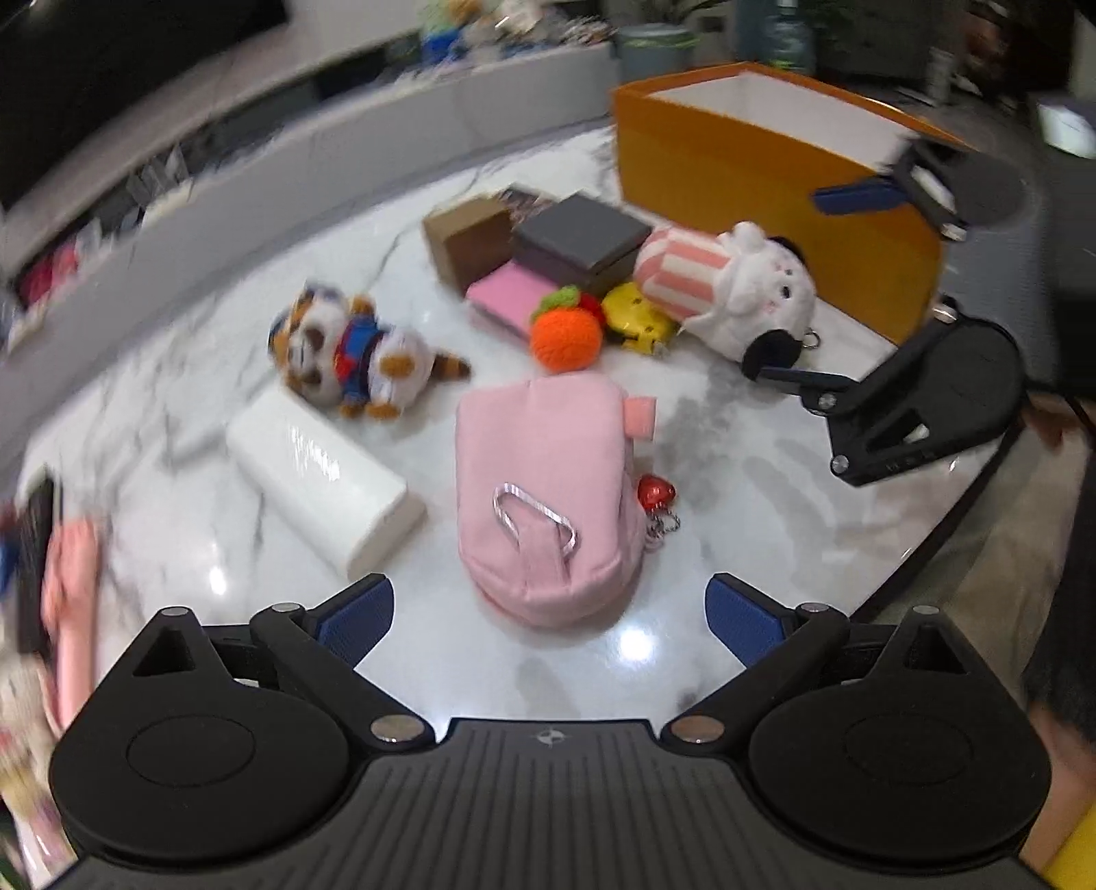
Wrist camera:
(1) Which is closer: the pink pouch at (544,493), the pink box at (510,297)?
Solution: Measured from the camera, the closer of the pink pouch at (544,493) and the pink box at (510,297) is the pink pouch.
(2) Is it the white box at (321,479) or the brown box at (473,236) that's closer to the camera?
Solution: Between the white box at (321,479) and the brown box at (473,236), the lens is nearest to the white box.
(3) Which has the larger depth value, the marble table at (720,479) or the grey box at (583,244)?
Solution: Between the marble table at (720,479) and the grey box at (583,244), the object deeper in the scene is the grey box.
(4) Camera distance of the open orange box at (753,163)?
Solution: From where the picture was taken, the open orange box at (753,163) is about 0.305 m away.
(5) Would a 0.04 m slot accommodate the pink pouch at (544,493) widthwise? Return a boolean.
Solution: false
